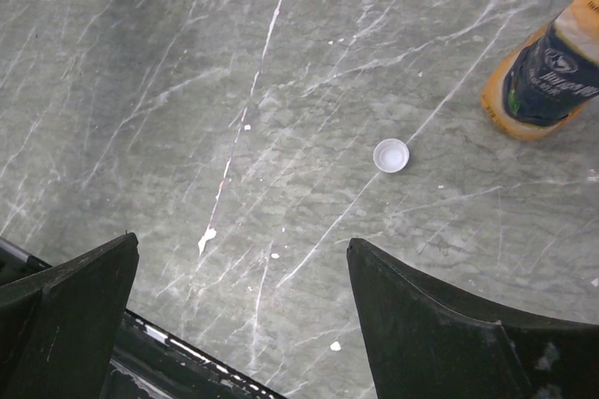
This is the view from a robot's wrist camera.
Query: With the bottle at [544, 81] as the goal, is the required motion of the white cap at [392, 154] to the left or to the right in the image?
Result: right
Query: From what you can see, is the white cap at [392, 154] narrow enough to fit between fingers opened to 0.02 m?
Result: no
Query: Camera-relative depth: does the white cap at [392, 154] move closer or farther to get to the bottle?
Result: closer
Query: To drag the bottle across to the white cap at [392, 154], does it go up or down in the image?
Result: down
